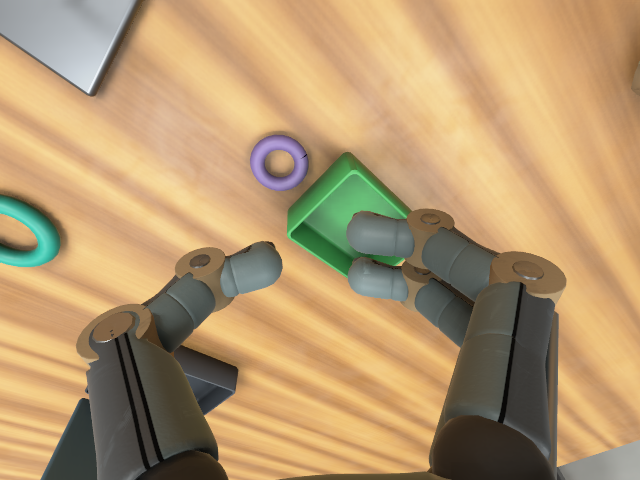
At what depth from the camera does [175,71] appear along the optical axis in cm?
21.3

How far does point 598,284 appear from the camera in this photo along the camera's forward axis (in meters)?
0.38

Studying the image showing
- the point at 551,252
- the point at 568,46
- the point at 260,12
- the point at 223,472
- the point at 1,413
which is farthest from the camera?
the point at 1,413

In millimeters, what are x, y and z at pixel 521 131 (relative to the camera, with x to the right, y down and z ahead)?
(168, -90, 256)

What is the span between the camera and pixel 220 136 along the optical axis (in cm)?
24.1

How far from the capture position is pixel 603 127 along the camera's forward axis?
25.9cm

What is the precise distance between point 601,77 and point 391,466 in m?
0.80

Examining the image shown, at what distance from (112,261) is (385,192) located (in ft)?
0.89

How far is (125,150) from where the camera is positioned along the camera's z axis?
24.2 cm

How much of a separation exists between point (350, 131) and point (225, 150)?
0.10 meters

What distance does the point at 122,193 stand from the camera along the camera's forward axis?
0.26 meters

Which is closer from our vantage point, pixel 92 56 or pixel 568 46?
pixel 92 56

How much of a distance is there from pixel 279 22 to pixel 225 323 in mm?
310

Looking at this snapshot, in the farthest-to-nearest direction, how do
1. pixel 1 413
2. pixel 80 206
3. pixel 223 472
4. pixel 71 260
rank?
1. pixel 1 413
2. pixel 71 260
3. pixel 80 206
4. pixel 223 472

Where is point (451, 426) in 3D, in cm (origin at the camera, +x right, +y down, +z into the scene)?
(2.0, 2.9, 4.7)

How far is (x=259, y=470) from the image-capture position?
26.04 inches

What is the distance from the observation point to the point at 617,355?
482mm

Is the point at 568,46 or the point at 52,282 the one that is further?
the point at 52,282

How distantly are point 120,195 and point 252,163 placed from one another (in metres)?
0.12

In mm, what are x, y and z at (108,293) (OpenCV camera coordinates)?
(-227, 57, 330)

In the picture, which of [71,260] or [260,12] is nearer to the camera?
[260,12]

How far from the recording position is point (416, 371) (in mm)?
468

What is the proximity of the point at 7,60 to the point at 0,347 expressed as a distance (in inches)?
13.65
